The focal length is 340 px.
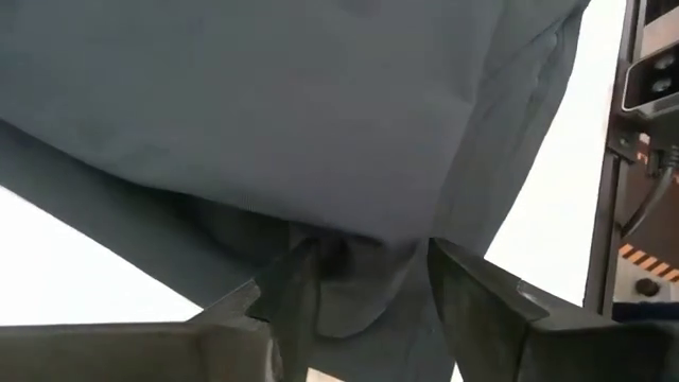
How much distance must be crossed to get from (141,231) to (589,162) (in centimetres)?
25.1

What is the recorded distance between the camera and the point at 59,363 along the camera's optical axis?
36 millimetres

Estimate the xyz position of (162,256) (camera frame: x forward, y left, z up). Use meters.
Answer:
(0.126, 0.066, -0.023)

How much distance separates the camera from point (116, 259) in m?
0.135

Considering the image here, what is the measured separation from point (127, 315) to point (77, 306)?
1.8cm

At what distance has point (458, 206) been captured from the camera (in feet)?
0.563

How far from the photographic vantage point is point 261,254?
13.3 centimetres

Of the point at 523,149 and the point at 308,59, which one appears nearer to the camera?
the point at 308,59

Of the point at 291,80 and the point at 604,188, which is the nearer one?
the point at 291,80

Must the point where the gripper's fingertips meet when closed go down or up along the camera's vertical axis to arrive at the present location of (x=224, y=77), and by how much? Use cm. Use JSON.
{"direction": "up", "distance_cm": 6.3}

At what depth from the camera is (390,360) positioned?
0.480 feet

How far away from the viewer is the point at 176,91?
12.6 cm

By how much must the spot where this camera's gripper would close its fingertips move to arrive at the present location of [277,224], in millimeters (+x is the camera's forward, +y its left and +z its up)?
(24, 35, 7)

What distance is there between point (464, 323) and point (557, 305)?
0.077ft

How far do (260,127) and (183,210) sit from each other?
0.044 meters

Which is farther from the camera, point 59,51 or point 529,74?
point 529,74

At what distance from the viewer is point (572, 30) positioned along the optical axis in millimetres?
222

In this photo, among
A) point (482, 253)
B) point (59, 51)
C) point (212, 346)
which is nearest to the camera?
point (212, 346)

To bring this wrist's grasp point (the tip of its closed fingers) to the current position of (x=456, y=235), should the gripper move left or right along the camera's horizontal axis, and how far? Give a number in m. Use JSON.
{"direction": "right", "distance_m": 0.047}

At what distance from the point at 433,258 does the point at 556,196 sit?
5.56 inches

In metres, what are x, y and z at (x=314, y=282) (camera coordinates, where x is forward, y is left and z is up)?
(0.093, 0.008, -0.024)

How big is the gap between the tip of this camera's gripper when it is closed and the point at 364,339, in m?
0.054

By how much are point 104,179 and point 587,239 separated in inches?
9.67

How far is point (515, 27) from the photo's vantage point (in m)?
0.192

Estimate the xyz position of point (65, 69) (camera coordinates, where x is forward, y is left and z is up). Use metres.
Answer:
(0.121, 0.098, 0.044)

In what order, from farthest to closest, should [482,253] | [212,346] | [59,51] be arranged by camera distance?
[482,253] > [59,51] > [212,346]

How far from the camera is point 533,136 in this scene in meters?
0.200
